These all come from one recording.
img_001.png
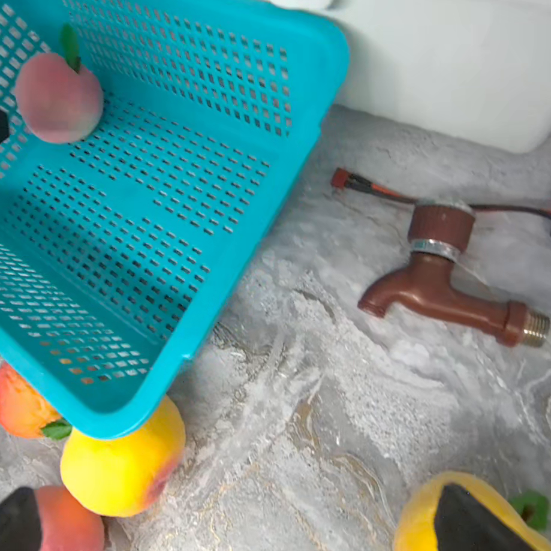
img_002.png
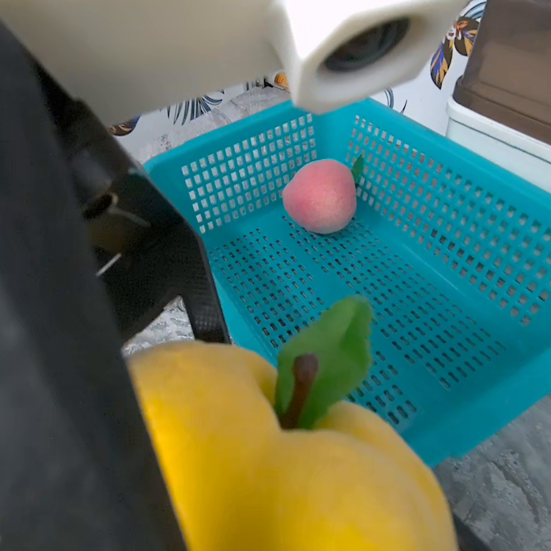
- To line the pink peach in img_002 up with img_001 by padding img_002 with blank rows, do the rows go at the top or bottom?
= bottom
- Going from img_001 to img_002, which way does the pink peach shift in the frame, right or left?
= right
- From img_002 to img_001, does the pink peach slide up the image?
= yes
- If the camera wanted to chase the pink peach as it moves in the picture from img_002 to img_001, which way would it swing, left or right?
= left
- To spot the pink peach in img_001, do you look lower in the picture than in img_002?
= no
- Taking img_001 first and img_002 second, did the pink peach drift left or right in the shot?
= right
